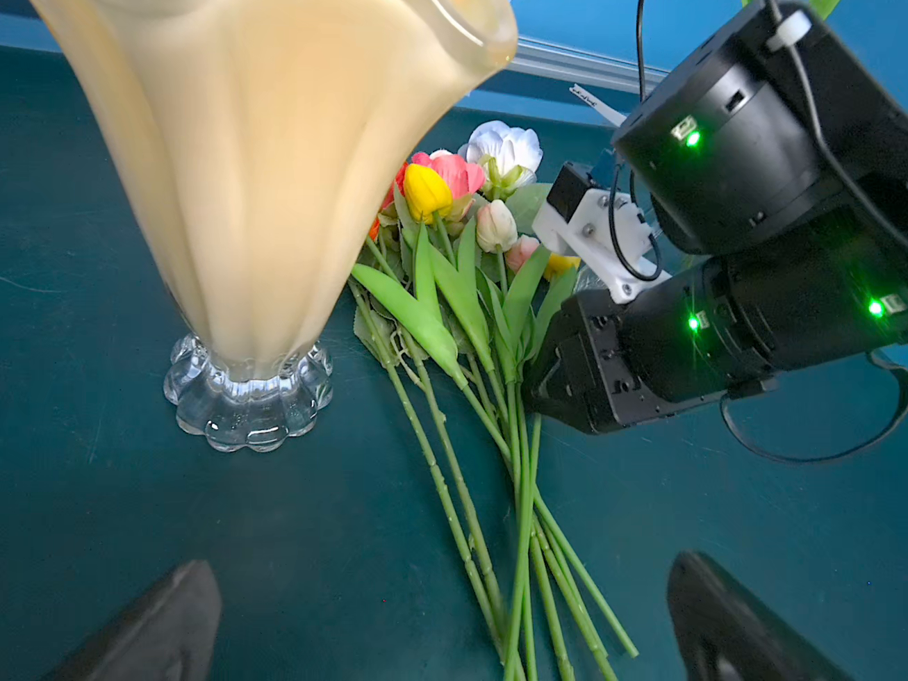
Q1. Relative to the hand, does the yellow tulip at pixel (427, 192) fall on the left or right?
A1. left

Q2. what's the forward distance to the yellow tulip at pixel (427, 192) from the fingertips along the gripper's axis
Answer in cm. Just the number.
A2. 26.3

